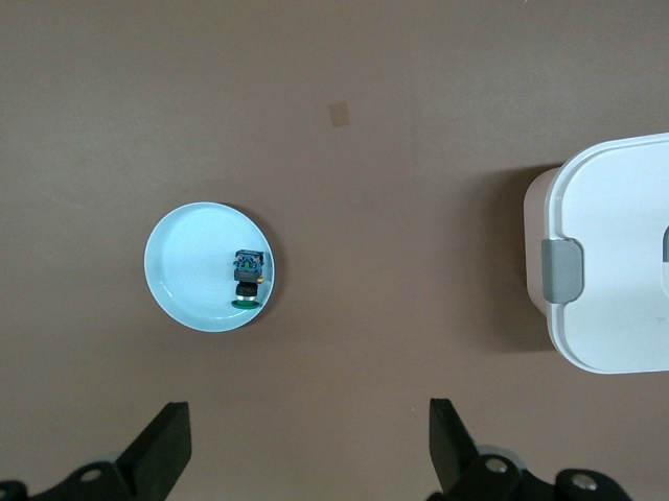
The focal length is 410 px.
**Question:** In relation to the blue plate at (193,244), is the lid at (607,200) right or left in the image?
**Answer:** right

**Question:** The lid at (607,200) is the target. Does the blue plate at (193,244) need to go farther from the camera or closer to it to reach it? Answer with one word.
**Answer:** closer

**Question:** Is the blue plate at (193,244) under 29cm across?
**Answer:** yes

